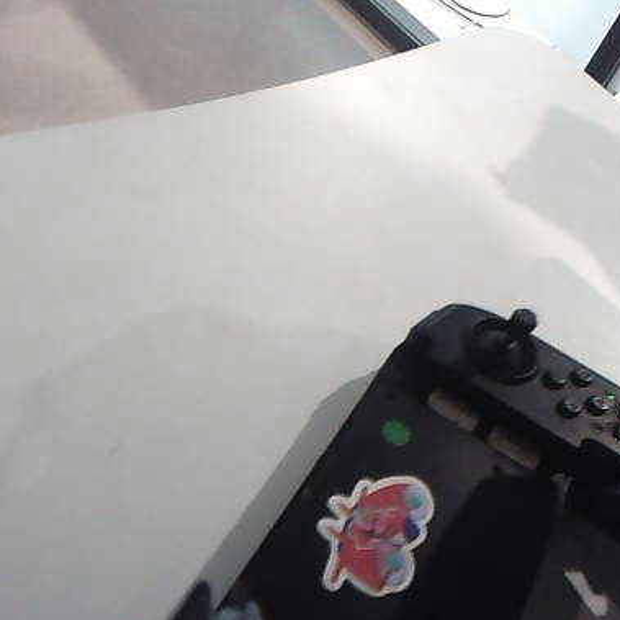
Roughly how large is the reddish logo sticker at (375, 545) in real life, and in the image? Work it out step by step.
True size ~ 3.8 cm
Endpoints: (375, 481), (375, 596)
Size in the image = 596 - 481 = 115 px
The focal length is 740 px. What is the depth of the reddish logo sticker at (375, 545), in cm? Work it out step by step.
Distance = focal length * true size / size in the image = 740 * 3.8 / 115 = 24.5 cm
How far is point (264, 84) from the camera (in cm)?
167.7
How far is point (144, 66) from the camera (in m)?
1.606
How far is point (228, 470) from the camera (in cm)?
27.9
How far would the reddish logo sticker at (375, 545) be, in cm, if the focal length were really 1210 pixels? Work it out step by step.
Distance = focal length * true size / size in the image = 1210 * 3.8 / 115 = 40.0 cm
